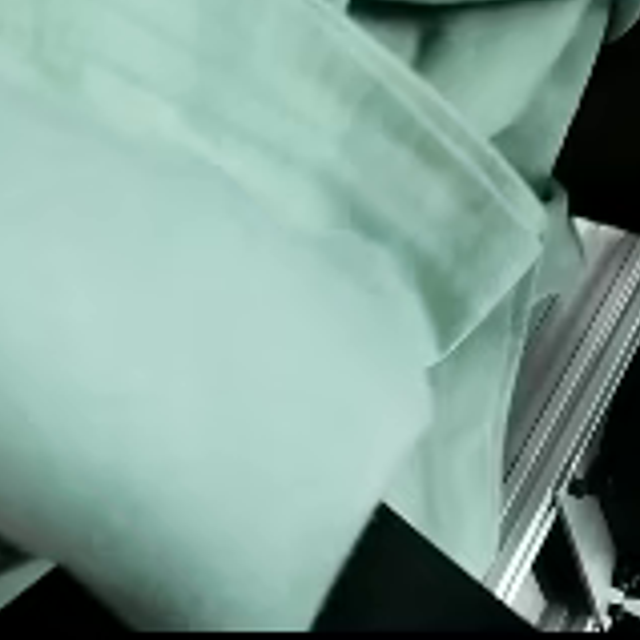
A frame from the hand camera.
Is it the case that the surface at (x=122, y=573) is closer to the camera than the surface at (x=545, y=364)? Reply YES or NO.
YES
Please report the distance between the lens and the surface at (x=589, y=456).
17.1 inches
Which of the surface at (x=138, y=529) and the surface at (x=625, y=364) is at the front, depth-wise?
the surface at (x=138, y=529)
